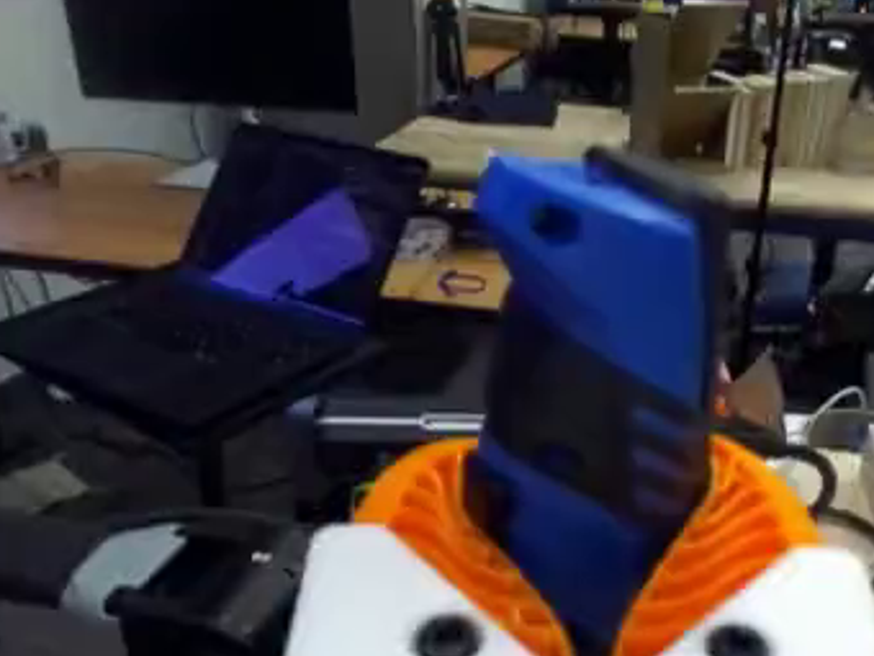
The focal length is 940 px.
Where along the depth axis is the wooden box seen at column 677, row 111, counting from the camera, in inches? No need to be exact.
91
